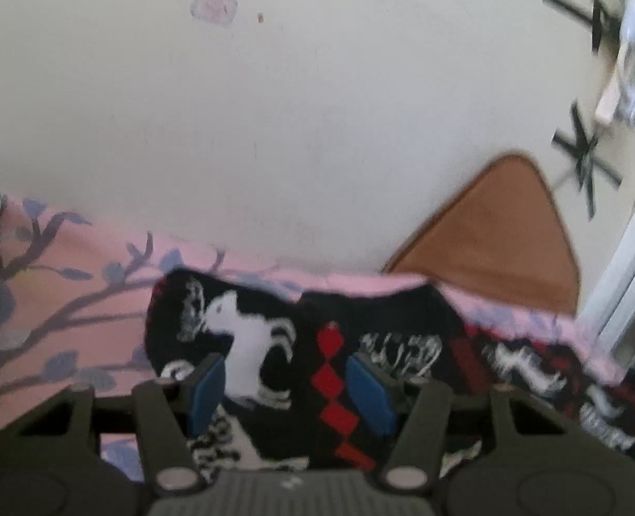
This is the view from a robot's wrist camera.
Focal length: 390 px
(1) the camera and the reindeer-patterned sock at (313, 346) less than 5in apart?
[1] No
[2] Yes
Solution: [1]
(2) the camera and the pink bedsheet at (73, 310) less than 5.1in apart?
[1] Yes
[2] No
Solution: [2]
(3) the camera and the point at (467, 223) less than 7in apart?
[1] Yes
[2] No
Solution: [2]
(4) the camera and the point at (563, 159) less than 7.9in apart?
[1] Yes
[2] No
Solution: [2]
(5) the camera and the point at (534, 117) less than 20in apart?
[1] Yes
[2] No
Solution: [1]
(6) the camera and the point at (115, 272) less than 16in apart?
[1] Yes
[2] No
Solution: [1]
